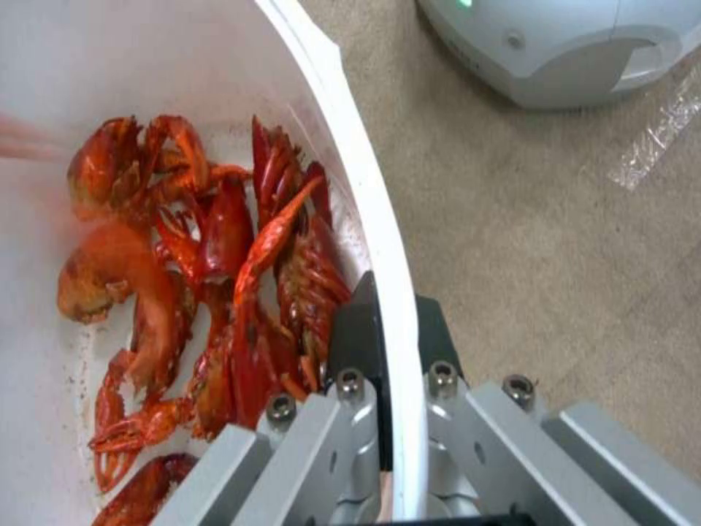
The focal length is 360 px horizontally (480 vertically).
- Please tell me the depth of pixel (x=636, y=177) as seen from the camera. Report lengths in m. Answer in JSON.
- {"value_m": 0.61}
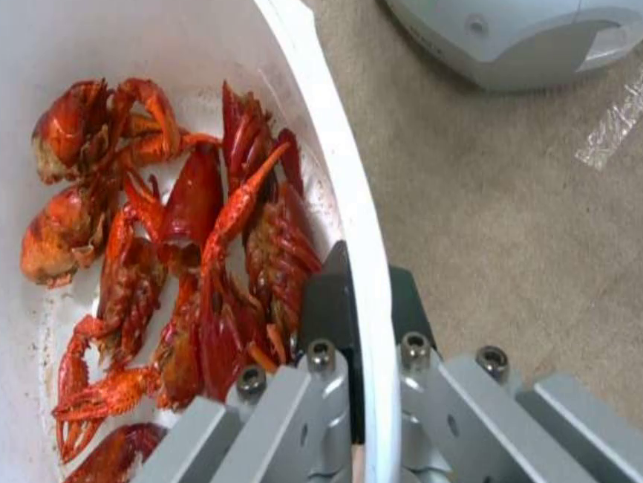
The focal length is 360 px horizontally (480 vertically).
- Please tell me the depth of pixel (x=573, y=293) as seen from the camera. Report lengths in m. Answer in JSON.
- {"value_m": 0.61}
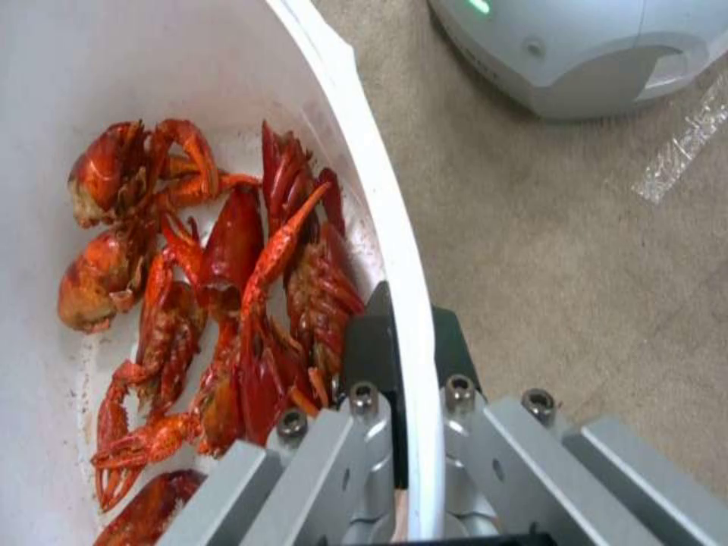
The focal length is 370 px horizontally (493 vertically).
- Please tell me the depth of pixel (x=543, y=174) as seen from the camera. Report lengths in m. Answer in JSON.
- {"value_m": 0.66}
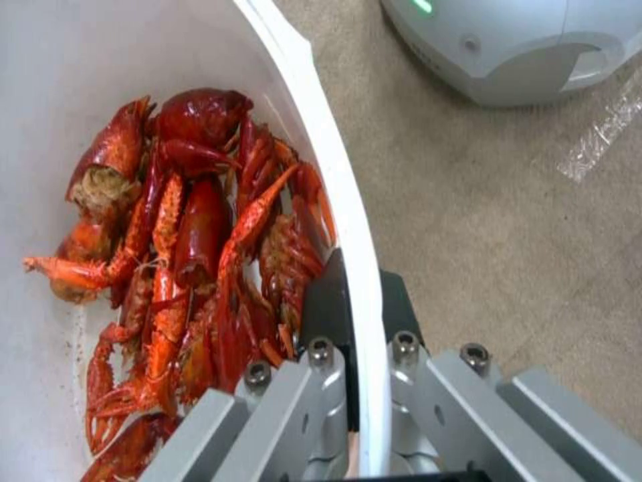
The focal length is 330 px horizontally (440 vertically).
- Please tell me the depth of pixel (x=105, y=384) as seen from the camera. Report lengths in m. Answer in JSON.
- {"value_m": 0.21}
